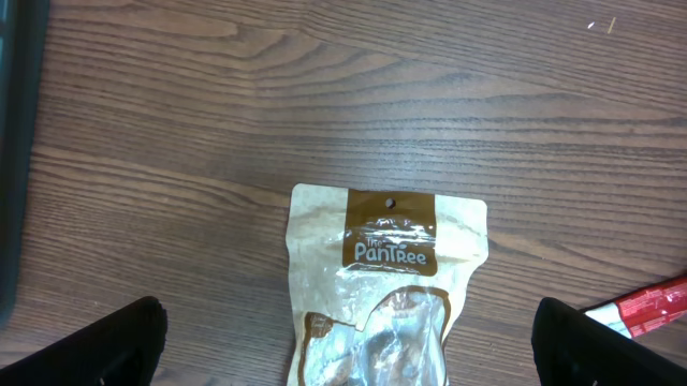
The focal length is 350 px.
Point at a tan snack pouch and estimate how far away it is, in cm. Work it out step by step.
Pixel: (390, 247)
Endpoints: (290, 285), (466, 285)
Apparent size = 466 - 290 = 176 px
Actual size: about 13.9 cm
Depth = focal length * actual size / apparent size = 350 * 13.9 / 176 = 27.6 cm
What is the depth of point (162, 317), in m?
0.10
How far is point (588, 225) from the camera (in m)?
0.28
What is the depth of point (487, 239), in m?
0.28
